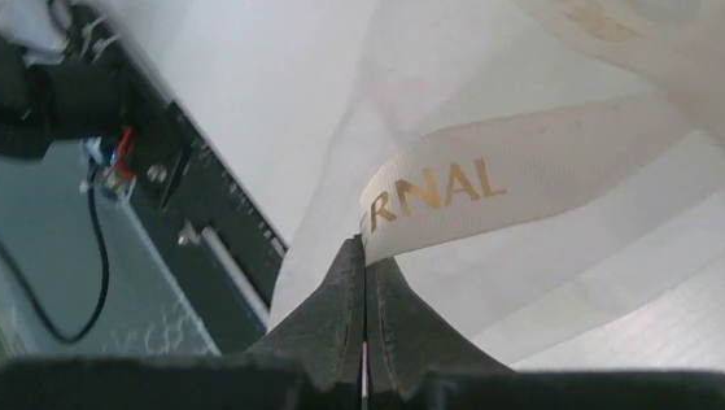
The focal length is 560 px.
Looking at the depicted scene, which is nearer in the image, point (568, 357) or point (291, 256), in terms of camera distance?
point (568, 357)

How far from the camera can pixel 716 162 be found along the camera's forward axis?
19.6 cm

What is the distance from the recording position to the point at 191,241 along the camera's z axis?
432 mm

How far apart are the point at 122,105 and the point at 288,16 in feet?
0.61

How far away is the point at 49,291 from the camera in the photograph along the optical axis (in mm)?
647

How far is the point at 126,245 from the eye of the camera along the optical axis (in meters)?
0.51

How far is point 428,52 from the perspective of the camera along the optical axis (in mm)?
270

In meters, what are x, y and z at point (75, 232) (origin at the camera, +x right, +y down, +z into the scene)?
(-0.290, 0.028, 0.570)

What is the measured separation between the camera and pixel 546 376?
33mm

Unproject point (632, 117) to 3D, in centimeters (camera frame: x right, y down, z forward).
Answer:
(10.3, -3.3, 20.9)

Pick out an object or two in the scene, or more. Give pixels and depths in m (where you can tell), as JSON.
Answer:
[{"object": "rail", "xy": [208, 226], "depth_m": 0.417}, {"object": "ribbon", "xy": [484, 182]}]

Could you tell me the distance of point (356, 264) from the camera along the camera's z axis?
12.3cm

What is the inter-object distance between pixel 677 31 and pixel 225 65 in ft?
0.91

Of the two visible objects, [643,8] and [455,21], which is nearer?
[643,8]

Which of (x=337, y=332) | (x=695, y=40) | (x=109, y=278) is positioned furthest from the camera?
(x=109, y=278)

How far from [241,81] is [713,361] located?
30.1cm

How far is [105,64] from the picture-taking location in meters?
0.46

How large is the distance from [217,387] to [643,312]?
0.23m
